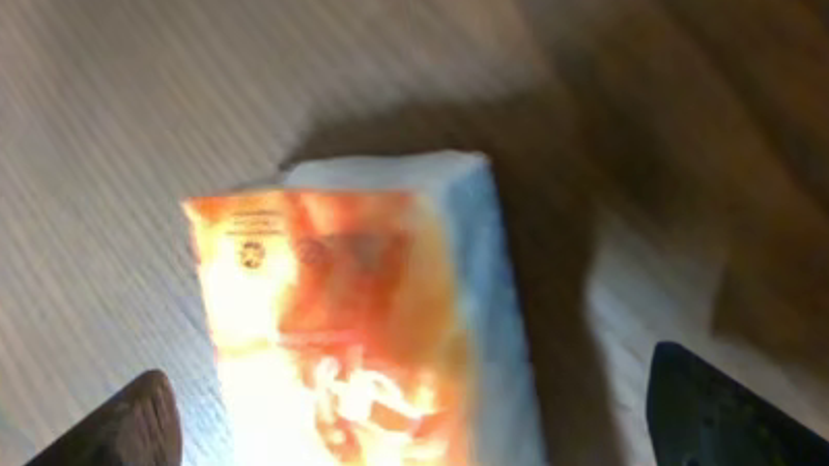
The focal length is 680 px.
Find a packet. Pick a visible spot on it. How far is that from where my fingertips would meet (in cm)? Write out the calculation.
Where the fingertips would meet: pixel (392, 415), depth ≈ 9.5 cm
Packet: pixel (351, 255), depth ≈ 9.8 cm
Ahead = object depth - fingertip depth = 9.8 - 9.5 = 0.3 cm
Right of the fingertips ≈ -0.6 cm
Down from the fingertips ≈ -2.2 cm
Distance = √(ahead² + right² + down²) = √(0.3² + (-0.6)² + (-2.2)²) = 2.3 cm
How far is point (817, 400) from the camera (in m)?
0.100
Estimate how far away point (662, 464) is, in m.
0.088
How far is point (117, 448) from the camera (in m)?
0.072
